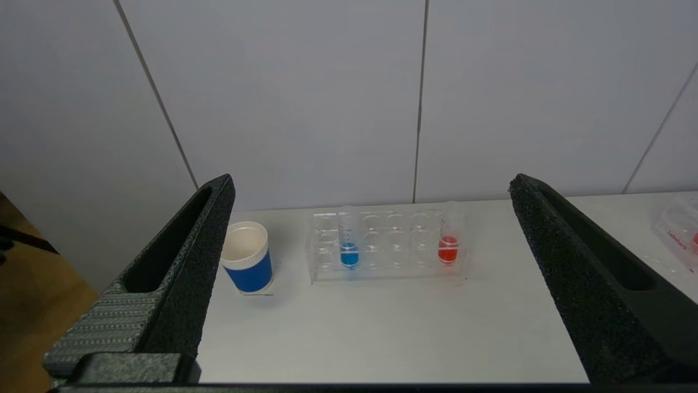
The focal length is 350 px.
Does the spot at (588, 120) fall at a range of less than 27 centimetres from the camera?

no

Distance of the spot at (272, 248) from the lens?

about 61.7 centimetres

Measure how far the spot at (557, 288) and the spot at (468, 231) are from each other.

about 54.8 centimetres

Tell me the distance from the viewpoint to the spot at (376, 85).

about 53.0 centimetres

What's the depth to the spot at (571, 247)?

about 8.6 centimetres

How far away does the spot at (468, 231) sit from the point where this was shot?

about 61.5 centimetres

